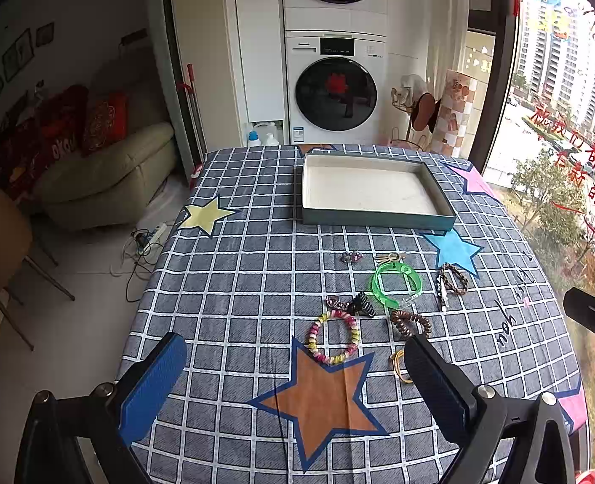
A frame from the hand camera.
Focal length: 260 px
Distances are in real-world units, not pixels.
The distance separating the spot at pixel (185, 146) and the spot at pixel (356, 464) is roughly 156.9 centimeters.
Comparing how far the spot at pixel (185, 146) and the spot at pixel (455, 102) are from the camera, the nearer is the spot at pixel (455, 102).
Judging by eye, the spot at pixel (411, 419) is 23.0 centimeters from the camera.
